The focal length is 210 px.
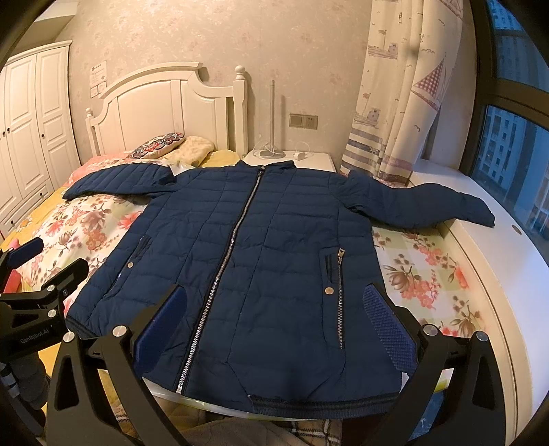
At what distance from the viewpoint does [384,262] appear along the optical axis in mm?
349

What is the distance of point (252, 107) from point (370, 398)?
4.460ft

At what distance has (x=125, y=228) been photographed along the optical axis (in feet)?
1.37

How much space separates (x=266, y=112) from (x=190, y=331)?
123.6cm

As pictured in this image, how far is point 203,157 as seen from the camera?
112.1 centimetres

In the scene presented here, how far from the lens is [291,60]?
36.56 inches

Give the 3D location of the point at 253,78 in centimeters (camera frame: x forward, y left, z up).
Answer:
(101.9, 13.3, 88.0)

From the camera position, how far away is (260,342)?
0.22 meters

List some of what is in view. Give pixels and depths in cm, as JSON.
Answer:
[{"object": "far-side sleeve", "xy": [429, 204], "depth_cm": 40.8}]

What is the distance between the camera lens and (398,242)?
394 millimetres

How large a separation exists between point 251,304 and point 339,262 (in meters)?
0.16

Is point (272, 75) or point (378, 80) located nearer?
point (378, 80)

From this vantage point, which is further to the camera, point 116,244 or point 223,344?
point 116,244

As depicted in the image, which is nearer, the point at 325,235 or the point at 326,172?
the point at 325,235

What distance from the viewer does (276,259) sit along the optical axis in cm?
32.8

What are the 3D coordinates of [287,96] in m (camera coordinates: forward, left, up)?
(1.073, -0.066, 0.766)

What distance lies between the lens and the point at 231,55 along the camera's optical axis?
3.066ft

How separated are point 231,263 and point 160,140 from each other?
1082 mm
